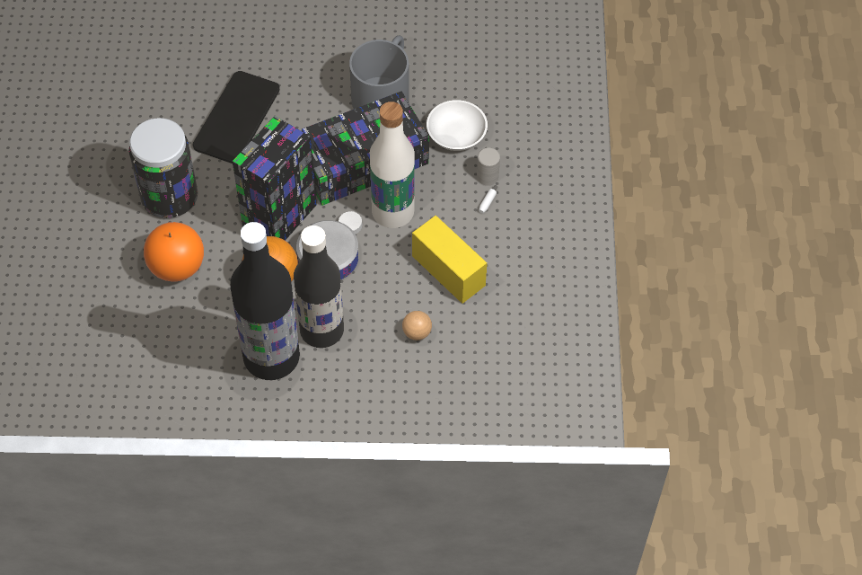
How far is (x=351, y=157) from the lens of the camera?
233.0 cm

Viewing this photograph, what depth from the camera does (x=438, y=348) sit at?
225.1 centimetres

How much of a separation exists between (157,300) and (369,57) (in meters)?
0.478

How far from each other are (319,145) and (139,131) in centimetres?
25.0

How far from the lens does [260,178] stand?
2.193 metres

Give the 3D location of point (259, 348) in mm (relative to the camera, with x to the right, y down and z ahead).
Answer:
(-221, 78, 2150)

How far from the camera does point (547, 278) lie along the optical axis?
2.309 m

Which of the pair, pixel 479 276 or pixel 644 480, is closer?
pixel 644 480

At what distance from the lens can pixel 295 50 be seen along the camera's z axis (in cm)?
251.2

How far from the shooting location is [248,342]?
84.63 inches

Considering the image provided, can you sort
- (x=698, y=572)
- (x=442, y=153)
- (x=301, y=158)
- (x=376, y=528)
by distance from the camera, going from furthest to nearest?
1. (x=698, y=572)
2. (x=442, y=153)
3. (x=301, y=158)
4. (x=376, y=528)

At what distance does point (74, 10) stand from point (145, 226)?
0.418 metres

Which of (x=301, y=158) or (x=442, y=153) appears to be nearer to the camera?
(x=301, y=158)

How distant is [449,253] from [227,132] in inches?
15.82

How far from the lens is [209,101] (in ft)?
8.077

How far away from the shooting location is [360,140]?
92.34 inches

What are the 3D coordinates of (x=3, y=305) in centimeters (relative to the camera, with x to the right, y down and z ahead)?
(-58.2, 2.4, 227.9)
